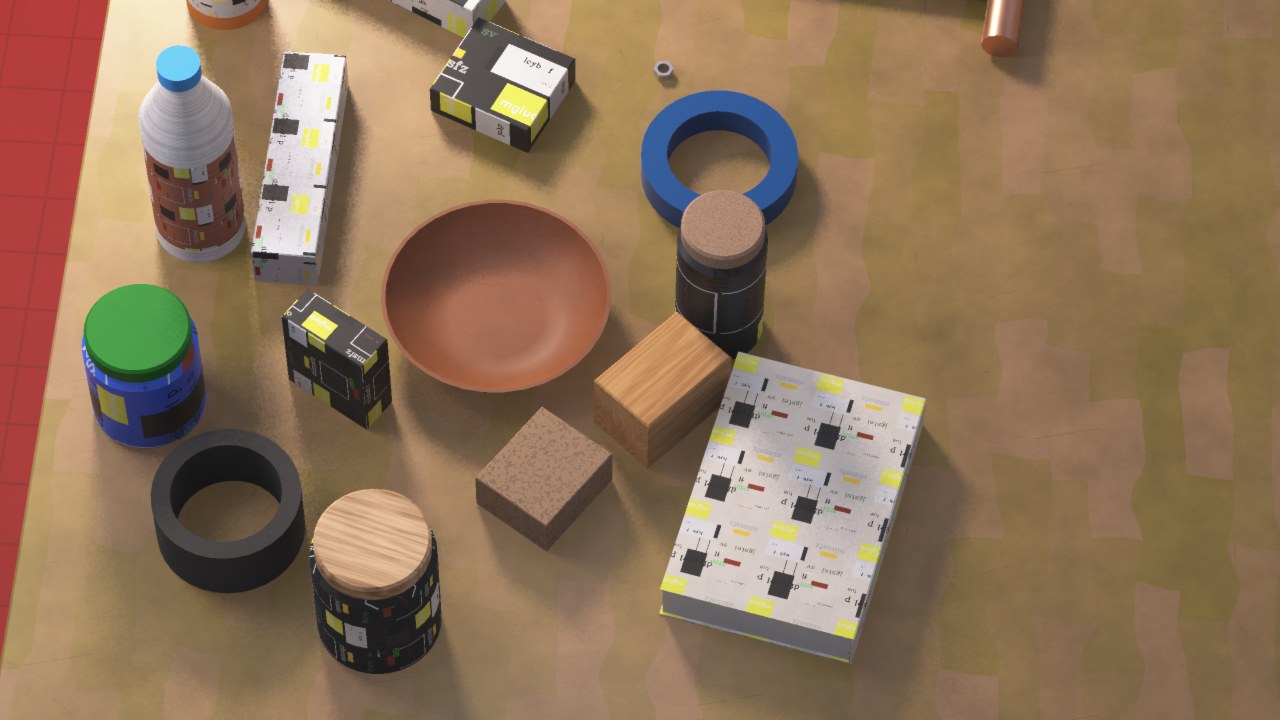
the box at pixel (337, 359) camera distance	2.89 meters.
the nut at pixel (663, 66) depth from viewpoint	3.11 meters.
dist the box at pixel (337, 359) to the surface at (282, 166)	0.19 meters.
the nut at pixel (663, 66)–the bottle at pixel (191, 160) distance	0.39 meters.
